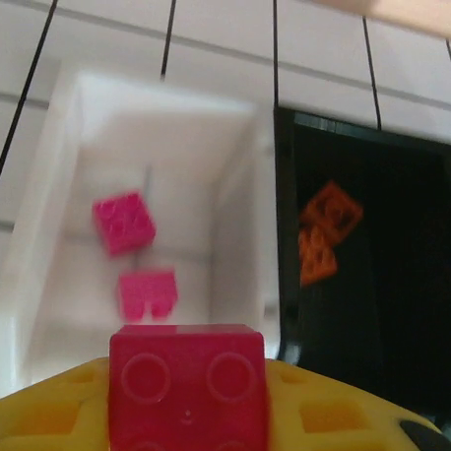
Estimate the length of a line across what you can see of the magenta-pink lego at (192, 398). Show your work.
Actual size: about 3.1 cm
Endpoints: (108, 398), (269, 398)
Size in pixels = 269 - 108 = 161 px
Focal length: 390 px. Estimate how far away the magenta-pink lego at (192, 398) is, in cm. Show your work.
Distance from the camera = focal length * actual size / size in pixels = 390 * 3.1 / 161 = 7.5 cm
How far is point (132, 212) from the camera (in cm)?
24.3
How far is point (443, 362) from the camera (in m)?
0.21
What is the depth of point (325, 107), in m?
0.34
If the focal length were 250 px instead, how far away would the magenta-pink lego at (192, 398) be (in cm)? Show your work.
Distance from the camera = focal length * actual size / size in pixels = 250 * 3.1 / 161 = 4.8 cm
